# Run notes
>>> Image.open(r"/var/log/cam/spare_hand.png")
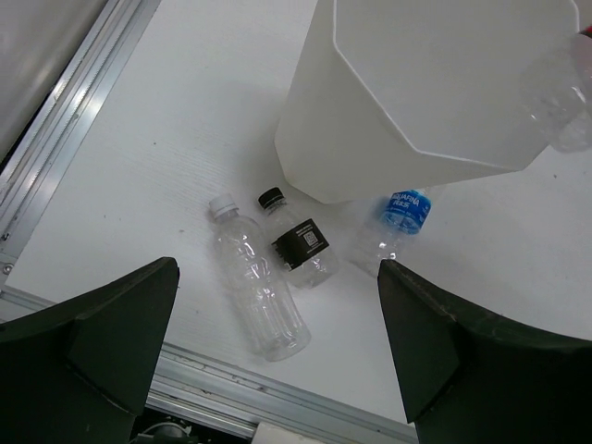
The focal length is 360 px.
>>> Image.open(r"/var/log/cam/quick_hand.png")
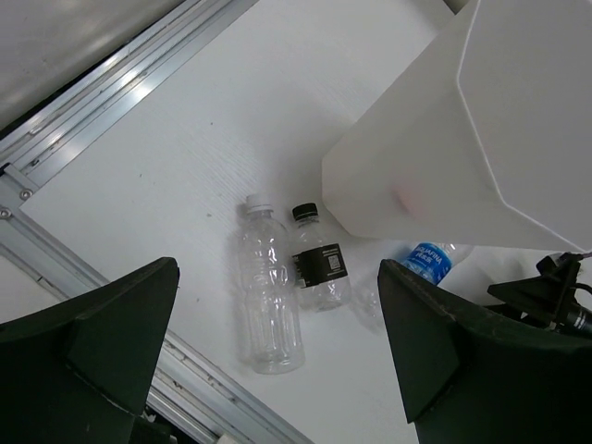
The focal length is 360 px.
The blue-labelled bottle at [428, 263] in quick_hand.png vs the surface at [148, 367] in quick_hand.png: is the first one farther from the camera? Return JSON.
{"answer": true}

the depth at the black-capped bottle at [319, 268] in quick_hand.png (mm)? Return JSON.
{"answer_mm": 435}

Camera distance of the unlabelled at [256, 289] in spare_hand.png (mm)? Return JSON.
{"answer_mm": 432}

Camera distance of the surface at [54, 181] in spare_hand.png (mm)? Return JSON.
{"answer_mm": 439}

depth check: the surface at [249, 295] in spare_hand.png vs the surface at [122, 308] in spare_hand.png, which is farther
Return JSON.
{"answer": "surface at [249, 295] in spare_hand.png"}

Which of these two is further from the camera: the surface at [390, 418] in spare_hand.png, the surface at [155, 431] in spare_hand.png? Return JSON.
{"answer": "surface at [390, 418] in spare_hand.png"}

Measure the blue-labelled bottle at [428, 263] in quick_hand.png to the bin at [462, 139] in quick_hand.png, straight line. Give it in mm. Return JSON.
{"answer_mm": 288}

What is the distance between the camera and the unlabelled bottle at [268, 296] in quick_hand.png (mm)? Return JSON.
{"answer_mm": 415}

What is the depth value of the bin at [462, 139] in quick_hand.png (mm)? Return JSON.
{"answer_mm": 243}

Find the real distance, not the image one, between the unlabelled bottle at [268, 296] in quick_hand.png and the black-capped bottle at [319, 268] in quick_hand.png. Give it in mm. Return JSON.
{"answer_mm": 69}

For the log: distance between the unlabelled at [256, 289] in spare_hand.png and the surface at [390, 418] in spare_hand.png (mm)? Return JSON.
{"answer_mm": 278}

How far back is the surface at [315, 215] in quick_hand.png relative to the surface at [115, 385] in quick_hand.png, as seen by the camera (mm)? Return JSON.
{"answer_mm": 366}

